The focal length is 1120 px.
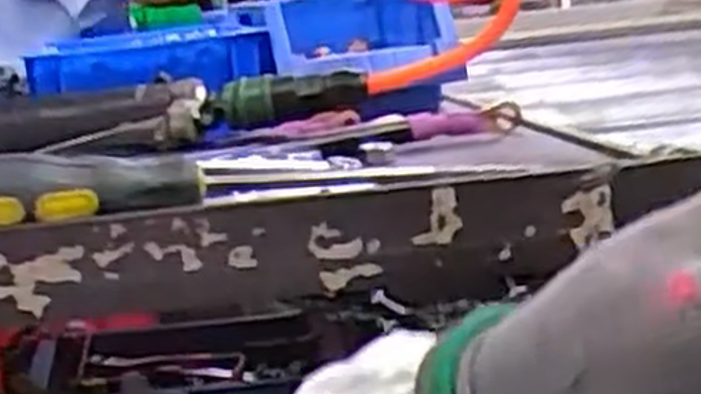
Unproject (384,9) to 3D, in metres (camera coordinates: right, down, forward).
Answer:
(0.022, -0.132, 0.808)

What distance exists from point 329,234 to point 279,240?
0.019 meters

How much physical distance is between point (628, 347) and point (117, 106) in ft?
1.307

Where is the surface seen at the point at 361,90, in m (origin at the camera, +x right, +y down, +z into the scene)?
(0.005, -0.054, 0.579)

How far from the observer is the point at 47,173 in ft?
1.356

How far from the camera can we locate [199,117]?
585 mm

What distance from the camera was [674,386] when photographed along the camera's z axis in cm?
22.2

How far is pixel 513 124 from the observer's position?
60.3cm

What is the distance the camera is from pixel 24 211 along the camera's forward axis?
405mm

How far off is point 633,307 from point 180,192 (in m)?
0.229

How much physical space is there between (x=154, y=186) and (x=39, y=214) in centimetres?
4.6

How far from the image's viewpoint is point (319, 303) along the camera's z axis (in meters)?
0.434

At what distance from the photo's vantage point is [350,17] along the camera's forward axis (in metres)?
0.820

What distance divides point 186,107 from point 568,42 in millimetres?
957

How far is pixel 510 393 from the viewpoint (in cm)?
25.5

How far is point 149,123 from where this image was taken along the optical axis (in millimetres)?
576

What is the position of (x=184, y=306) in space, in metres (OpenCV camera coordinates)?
(-0.064, 0.042, 0.429)
